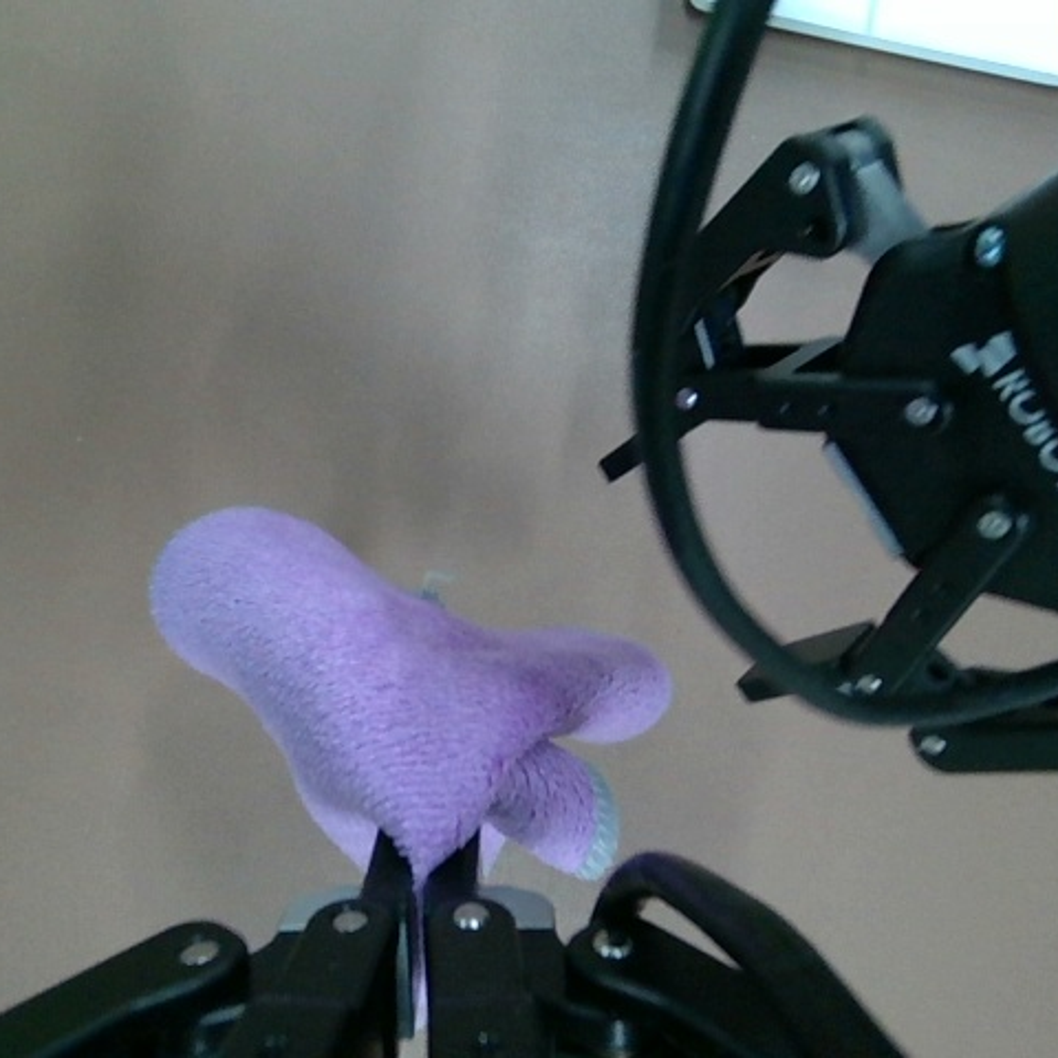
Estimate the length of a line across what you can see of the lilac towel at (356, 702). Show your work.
Real span: about 9.4 cm
Endpoints: (161, 630), (609, 796)
Span in pixels = sqrt((609 - 161)^2 + (796 - 630)^2) = 478 px
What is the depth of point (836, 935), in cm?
44.9
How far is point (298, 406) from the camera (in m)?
0.451
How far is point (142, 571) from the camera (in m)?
0.435
